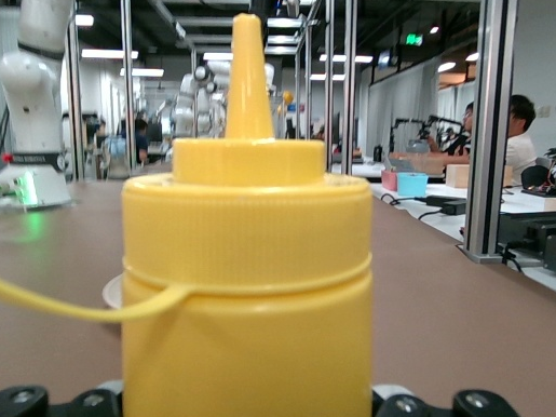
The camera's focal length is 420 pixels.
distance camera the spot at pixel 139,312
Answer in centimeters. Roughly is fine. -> 8 centimeters
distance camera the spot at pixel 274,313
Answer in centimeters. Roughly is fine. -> 8 centimeters
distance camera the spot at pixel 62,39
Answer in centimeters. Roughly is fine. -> 112 centimeters
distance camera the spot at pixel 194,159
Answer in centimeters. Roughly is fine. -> 9 centimeters
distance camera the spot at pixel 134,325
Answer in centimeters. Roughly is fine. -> 9 centimeters
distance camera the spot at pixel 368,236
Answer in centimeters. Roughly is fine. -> 10 centimeters
